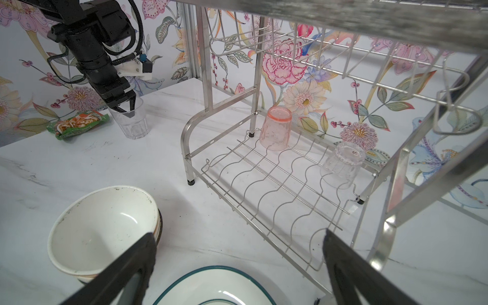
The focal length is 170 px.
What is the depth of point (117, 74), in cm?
40.8
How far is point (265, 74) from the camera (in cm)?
61.8
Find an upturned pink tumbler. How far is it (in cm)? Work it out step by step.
Position in the image: (275, 129)
Edges: (262, 125), (290, 131)
Apparent span = √((290 - 262)² + (131 - 125)²) = 29 px
Physical span ≈ 6.3 cm
Depth = focal length × physical span / apparent span = 170 × 6.3 / 29 = 36.9 cm
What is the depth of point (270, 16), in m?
0.115
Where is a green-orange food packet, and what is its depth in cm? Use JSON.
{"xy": [79, 124], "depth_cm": 48.7}
